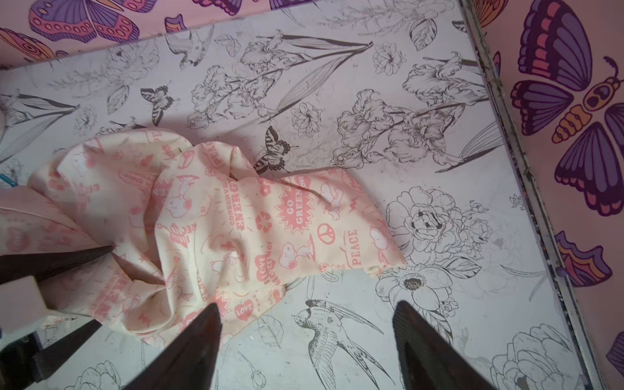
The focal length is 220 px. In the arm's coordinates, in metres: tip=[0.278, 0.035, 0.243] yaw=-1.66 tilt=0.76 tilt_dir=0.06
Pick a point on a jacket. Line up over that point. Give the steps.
Jacket: pixel (236, 219)
Going straight down, the gripper lands at: (331, 277)
Gap right in the image ≈ -0.122 m
Gap up in the image ≈ 0.070 m
Image right, in the arm's axes = (cos(yaw), sin(yaw)) = (cos(-1.66), sin(-1.66)) = (-0.089, -0.996)
Image up, in the arm's axes = (-sin(yaw), cos(yaw)) = (0.996, -0.089)
Move = gap right × image right + gap up × image up = -0.122 × (-0.089, -0.996) + 0.070 × (0.996, -0.089) = (0.081, 0.115) m
New position = tip + move = (0.278, 0.035) + (0.081, 0.115) = (0.359, 0.150) m
Length of the move = √(0.081² + 0.115²) = 0.141 m
Already lined up (within 0.02 m)? 0.141 ≥ 0.02, so no
